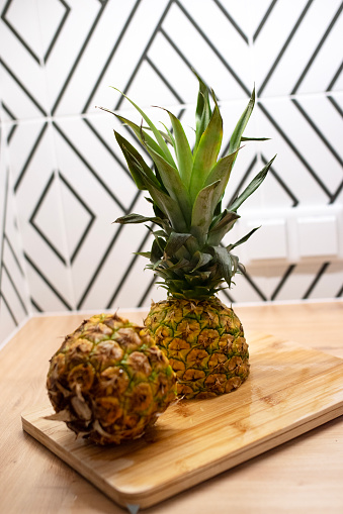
### please estimate depth for the upright pineapple near (192, 245)
Measure in meters.
0.92 m

### For this image, determine the depth of the surface at (133, 255). Measure in meters.
1.35 m

### How far from the camera would you say the surface at (91, 214) is (meters)?
1.35 m

### Tell me how far it is between the upright pineapple near (192, 245) and the surface at (63, 13). Measure in meters.
0.53 m

### depth of the surface at (63, 13)
Measure in meters.
1.29 m

### Depth of the surface at (72, 239) from the viewer (meters)?
1.36 m

